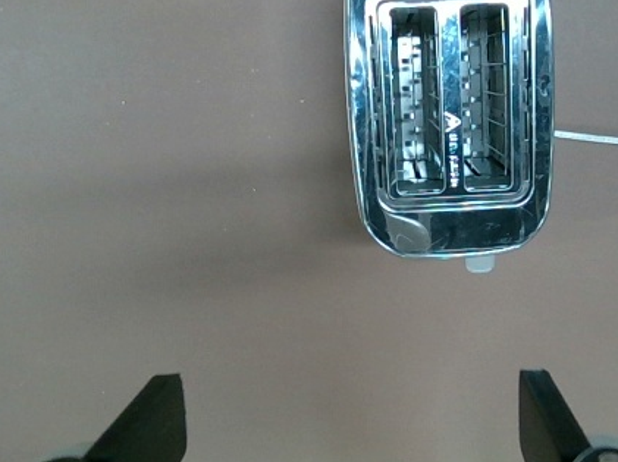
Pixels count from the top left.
How deep is the toaster relative to the fingertips, in the gripper's pointing direction (cm)? Use a full sentence.
Answer: Only counting the approach direction, the toaster is forward of the fingertip plane by 27.3 centimetres.
Work out how far left or right the toaster is from the claw. Report lengths in cm. Use a full sentence.
Answer: To be in line with the toaster, the fingertips should slide 5.7 centimetres to the right.
camera view, up or down, to get the fingers pointed at the toaster
Use a full sentence.
Answer: To face the toaster head-on, the arm should shift in its camera frame up.
